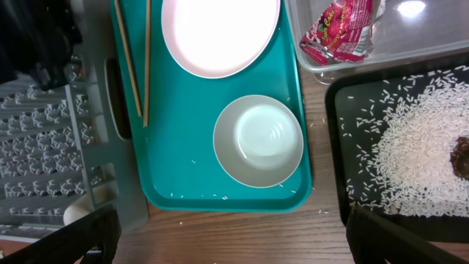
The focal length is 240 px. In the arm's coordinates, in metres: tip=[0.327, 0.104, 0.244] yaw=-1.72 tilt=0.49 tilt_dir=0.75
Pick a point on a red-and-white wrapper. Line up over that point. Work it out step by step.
Red-and-white wrapper: at (341, 33)
Spot straight below the gripper: (301, 136)
Error right in the image ~ 0.038 m
Error up in the image ~ 0.110 m
Image right, in the arm's axes = (cos(yaw), sin(yaw)) = (cos(-1.72), sin(-1.72)) = (-0.149, -0.989)
Image up, in the arm's axes = (-sin(yaw), cos(yaw)) = (0.989, -0.149)
Move = error right * image right + error up * image up = 0.038 * (-0.149, -0.989) + 0.110 * (0.989, -0.149) = (0.103, -0.054) m
Target = tip + move = (0.327, 0.104) + (0.103, -0.054) = (0.430, 0.050) m
Length of the move = sqrt(0.103**2 + (-0.054)**2) = 0.116 m
Lined up before the move (within 0.02 m)? 0.116 >= 0.02, so no
